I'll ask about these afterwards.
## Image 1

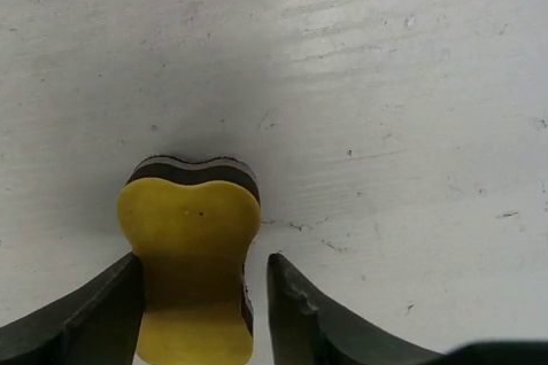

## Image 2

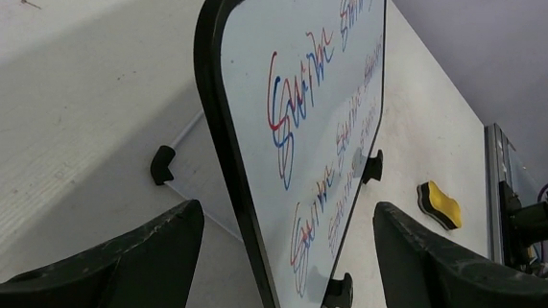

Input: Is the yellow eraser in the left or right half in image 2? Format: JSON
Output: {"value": "right"}
